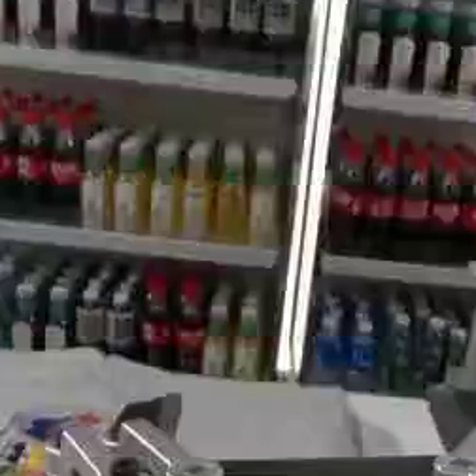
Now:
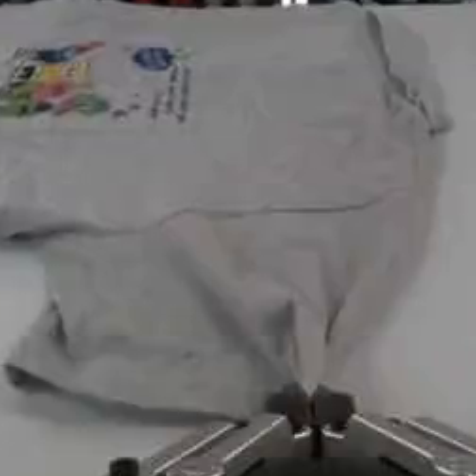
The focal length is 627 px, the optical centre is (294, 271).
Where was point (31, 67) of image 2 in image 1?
[21, 444]
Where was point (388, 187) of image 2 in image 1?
out of view
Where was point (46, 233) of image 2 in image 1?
out of view
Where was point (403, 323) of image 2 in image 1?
out of view
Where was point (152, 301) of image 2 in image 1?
out of view
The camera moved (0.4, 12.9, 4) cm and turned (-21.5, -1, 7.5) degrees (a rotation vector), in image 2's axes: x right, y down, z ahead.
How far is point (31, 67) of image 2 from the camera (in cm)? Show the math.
In image 1: (21, 444)
Lens distortion: small
Without the rotation = (21, 444) rotated by (21.5, 1, -7.5) degrees = (53, 236)
Shift in y = 236 - 67 = 169 px
Pixels from centre = 236 - 271 = -35 px
Depth = (focal length * move down - pixels from centre * move ahead) / shift = (627 * 12.9 - (-35) * 4) / 169 = (8088.3 - (-140)) / 169 = 8228.3 / 169 = 48.7 cm
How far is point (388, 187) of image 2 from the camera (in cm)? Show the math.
In image 1: out of view, so can't triangulate
Depth by eye: about 34.2 cm
